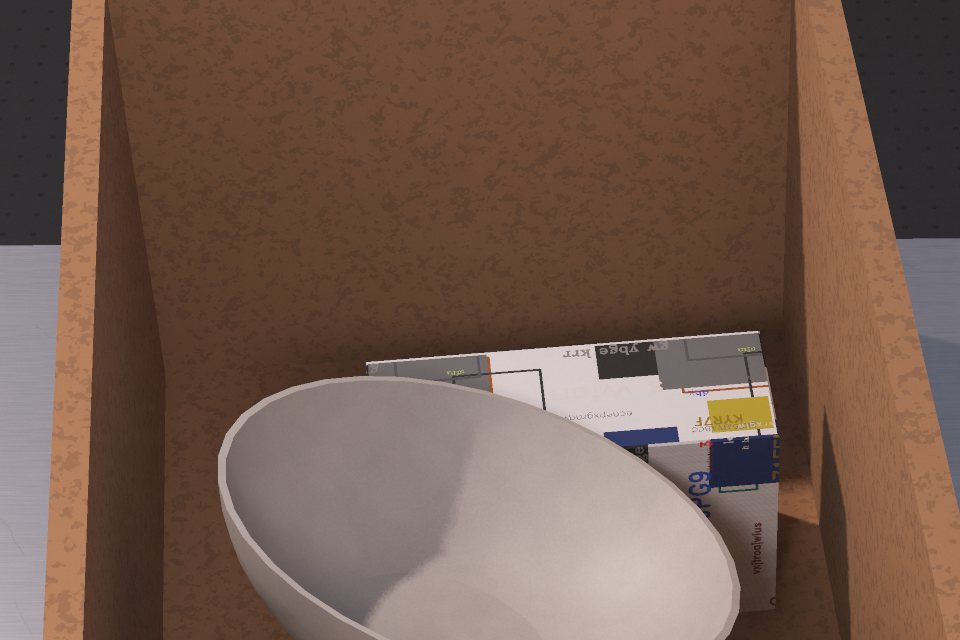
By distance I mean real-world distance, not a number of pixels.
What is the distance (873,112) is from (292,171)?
3.902 ft

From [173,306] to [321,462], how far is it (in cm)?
21.1

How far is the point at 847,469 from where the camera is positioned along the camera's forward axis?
125.7cm

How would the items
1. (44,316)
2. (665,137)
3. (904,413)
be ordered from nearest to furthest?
(904,413) → (665,137) → (44,316)

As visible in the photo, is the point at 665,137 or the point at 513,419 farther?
the point at 665,137

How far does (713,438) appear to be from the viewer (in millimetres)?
1263

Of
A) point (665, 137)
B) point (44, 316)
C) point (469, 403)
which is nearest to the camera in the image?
point (469, 403)

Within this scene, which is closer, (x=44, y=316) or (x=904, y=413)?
(x=904, y=413)

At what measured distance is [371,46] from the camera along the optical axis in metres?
1.330

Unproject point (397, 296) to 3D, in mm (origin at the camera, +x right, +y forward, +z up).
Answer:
(-36, 1426, 10)

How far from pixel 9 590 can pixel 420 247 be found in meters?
0.227

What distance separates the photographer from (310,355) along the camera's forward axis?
4.746 ft

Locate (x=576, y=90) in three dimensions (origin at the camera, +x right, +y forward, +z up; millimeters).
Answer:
(40, 1352, 95)

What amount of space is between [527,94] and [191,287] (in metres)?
0.176

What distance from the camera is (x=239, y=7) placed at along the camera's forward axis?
131.2 cm

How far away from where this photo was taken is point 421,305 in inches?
56.30

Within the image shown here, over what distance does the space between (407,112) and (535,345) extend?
0.147 meters

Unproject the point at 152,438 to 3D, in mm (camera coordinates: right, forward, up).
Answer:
(-136, 1359, -49)

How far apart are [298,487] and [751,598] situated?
0.213m

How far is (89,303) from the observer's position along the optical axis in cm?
116.6

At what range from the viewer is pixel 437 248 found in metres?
1.408

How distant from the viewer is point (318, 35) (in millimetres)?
1324

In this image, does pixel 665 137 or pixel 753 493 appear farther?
pixel 665 137
